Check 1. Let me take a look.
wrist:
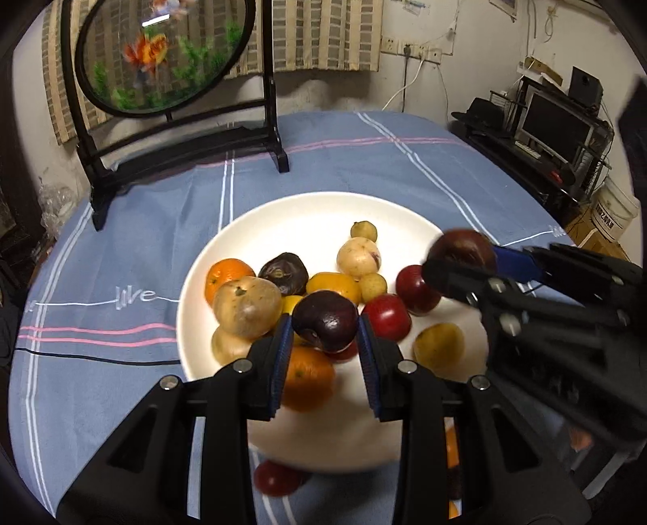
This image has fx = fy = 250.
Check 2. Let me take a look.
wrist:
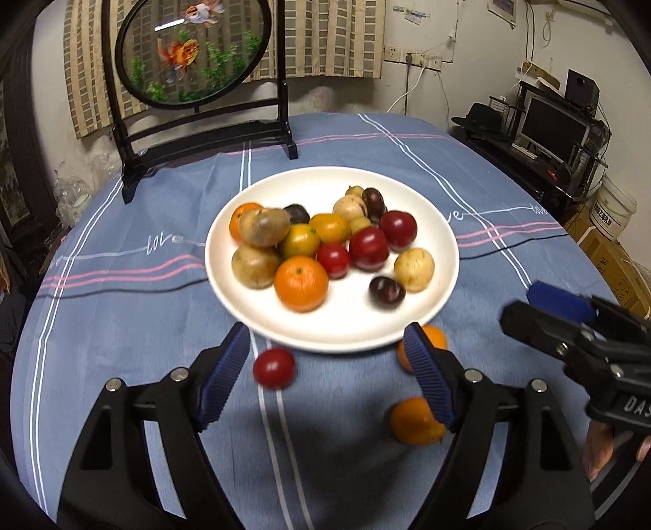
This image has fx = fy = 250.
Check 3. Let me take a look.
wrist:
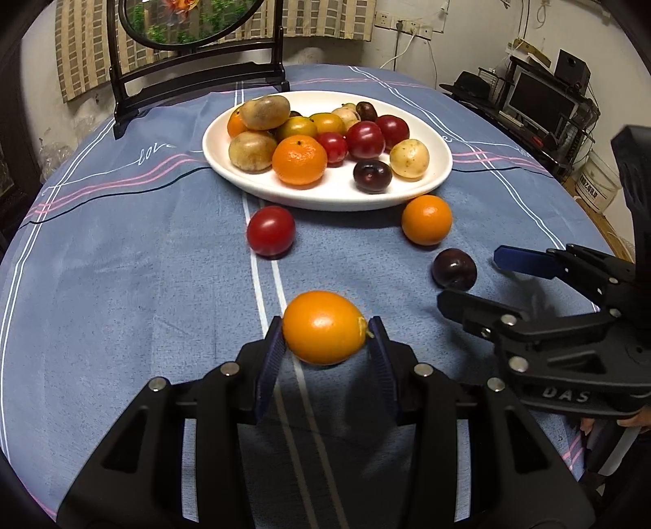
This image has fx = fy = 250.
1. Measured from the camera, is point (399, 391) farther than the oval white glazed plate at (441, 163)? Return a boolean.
False
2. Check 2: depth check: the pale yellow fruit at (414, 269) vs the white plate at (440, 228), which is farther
white plate
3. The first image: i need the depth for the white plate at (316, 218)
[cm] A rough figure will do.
26
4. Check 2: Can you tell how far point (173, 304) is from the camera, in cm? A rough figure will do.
21
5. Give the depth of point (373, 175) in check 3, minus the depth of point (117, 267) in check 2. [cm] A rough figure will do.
-5
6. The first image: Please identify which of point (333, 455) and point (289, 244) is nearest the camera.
point (333, 455)
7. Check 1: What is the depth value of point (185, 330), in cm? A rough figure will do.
16
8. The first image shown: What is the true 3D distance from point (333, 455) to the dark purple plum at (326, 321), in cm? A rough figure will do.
9
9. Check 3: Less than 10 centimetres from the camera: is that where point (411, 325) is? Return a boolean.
False
